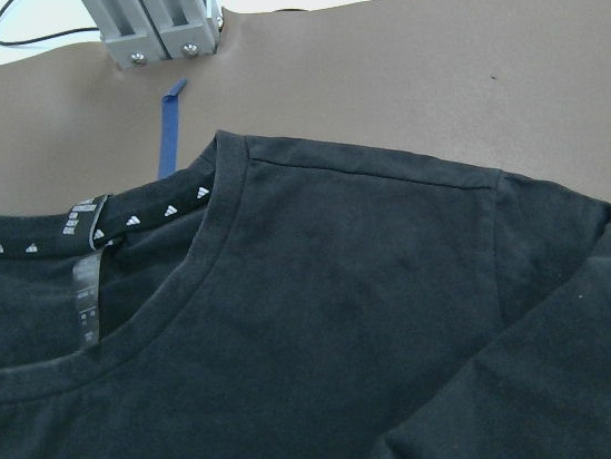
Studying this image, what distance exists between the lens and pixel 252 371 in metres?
0.225

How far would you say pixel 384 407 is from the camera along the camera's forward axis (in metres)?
0.209

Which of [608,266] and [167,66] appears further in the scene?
[167,66]

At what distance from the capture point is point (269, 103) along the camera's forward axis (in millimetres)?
299

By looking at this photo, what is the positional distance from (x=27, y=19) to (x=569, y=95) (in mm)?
532

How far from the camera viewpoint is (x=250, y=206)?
10.15 inches

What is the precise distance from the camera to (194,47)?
312 millimetres

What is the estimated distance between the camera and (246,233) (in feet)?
0.831

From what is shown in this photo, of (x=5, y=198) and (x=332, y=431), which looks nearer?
(x=332, y=431)

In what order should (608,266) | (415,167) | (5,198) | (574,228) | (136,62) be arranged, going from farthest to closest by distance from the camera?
(136,62) → (5,198) → (415,167) → (574,228) → (608,266)

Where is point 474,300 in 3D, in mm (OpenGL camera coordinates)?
(74, -31, -223)

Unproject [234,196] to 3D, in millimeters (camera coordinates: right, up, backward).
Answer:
(-36, 16, -258)

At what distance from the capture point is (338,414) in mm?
211

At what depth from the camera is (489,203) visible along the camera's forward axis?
0.243m

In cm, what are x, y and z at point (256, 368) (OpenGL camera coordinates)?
(-2.1, -6.1, -22.5)

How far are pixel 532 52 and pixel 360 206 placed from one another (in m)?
0.138

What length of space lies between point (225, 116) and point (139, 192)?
2.64 inches

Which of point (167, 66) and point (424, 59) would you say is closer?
point (424, 59)

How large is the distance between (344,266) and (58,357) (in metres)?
0.139

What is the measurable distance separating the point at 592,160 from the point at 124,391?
9.68 inches

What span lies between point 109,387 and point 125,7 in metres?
0.201

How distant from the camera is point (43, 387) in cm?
23.1

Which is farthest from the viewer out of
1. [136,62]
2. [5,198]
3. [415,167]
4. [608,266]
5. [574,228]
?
[136,62]
